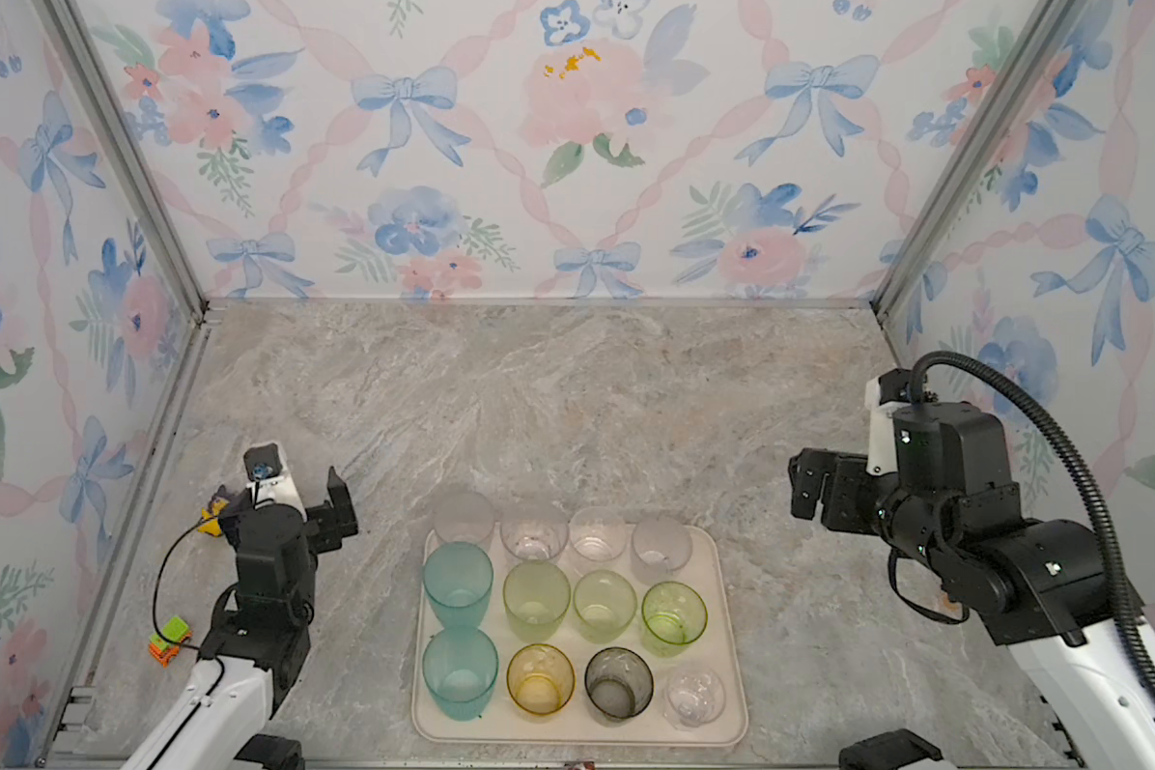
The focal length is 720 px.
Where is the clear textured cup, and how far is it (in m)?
(468, 520), 0.947 m
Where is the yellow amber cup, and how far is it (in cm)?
(542, 678), 84.0 cm
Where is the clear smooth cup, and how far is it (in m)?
(539, 530), 0.909 m
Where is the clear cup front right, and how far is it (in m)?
(712, 488), 1.021 m
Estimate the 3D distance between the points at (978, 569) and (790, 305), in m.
0.866
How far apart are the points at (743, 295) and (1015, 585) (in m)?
0.890
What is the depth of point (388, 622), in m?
0.893
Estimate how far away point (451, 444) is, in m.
1.064
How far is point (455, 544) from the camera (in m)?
0.837
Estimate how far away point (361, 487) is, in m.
1.017
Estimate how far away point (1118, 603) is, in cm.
42.7
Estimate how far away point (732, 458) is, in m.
1.055
